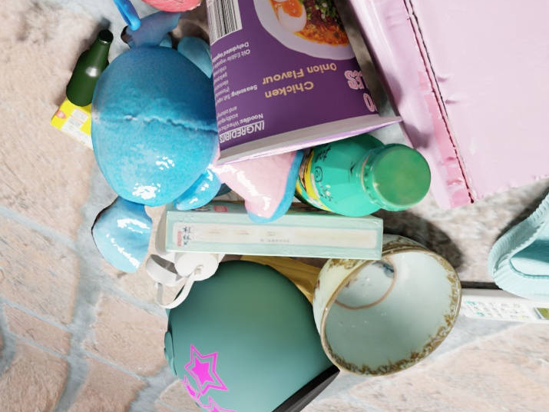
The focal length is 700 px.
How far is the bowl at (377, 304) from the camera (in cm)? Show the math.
Endpoints: (312, 302), (461, 302)
Actual span ≈ 16.3 cm
Span in the image = 461 − 312 = 149 px
Distance from the camera = focal length × actual span / span in the image = 700 × 16.3 / 149 = 76.6 cm
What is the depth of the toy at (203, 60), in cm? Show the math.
Endpoints: (170, 34), (228, 192)
Actual span ≈ 15.9 cm
Span in the image = √((228 − 170)² + (192 − 34)²) = 168 px
Distance from the camera = focal length × actual span / span in the image = 700 × 15.9 / 168 = 66.2 cm
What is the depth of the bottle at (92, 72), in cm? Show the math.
Endpoints: (107, 29), (74, 104)
Actual span ≈ 8.3 cm
Span in the image = √((107 − 74)² + (104 − 29)²) = 82 px
Distance from the camera = focal length × actual span / span in the image = 700 × 8.3 / 82 = 70.9 cm
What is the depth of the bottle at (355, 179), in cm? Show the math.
Endpoints: (298, 174), (430, 174)
Actual span ≈ 10.7 cm
Span in the image = 430 − 298 = 132 px
Distance from the camera = focal length × actual span / span in the image = 700 × 10.7 / 132 = 56.7 cm
